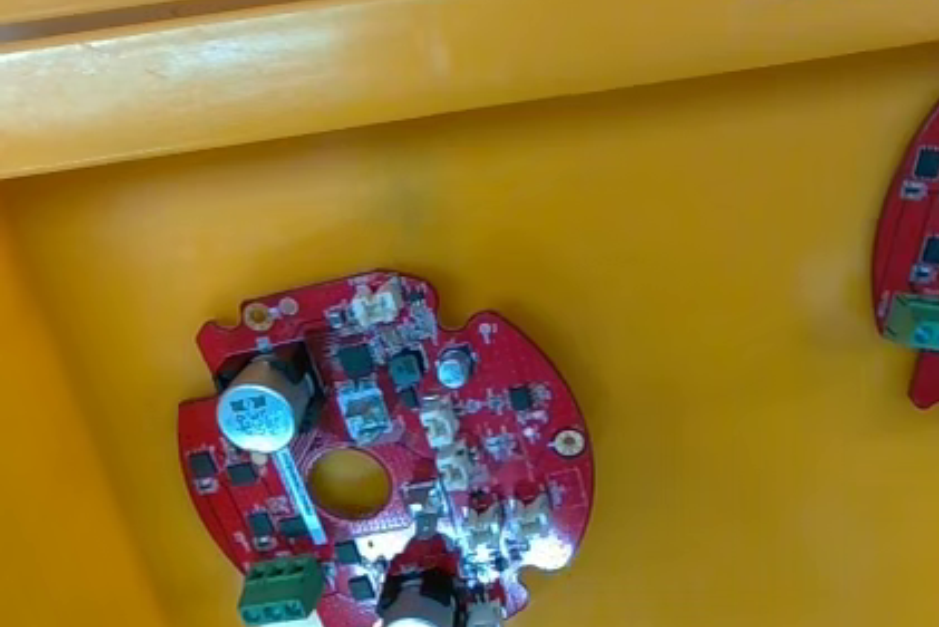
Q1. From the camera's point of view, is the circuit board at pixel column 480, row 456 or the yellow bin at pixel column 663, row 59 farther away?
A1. The circuit board is farther.

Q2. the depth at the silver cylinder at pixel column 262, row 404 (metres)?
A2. Depth: 0.168 metres.

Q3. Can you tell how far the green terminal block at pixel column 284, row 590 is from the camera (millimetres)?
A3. Depth: 196 millimetres.

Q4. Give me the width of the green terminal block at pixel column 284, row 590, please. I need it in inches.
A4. Close to 0.7 inches.

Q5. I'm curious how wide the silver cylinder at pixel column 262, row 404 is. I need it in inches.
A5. Close to 0.6 inches.

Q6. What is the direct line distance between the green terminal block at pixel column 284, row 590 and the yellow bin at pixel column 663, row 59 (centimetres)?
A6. They're about 13.9 centimetres apart.

